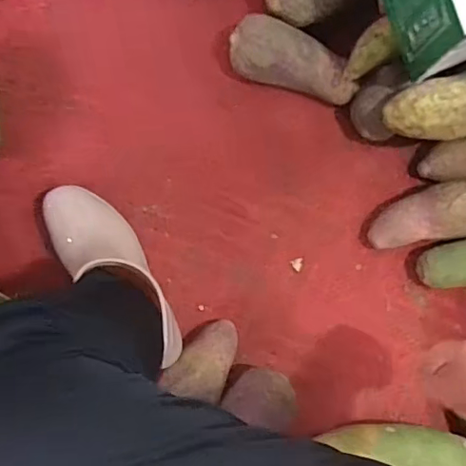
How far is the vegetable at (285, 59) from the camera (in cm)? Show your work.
Opposite edges: (228, 42), (358, 85)
True size: about 16.7 cm
Apparent size = sqrt((358 - 228)^2 + (85 - 42)^2) = 137 px
Focal length: about 530 px
Depth = focal length * true size / apparent size = 530 * 16.7 / 137 = 64.6 cm
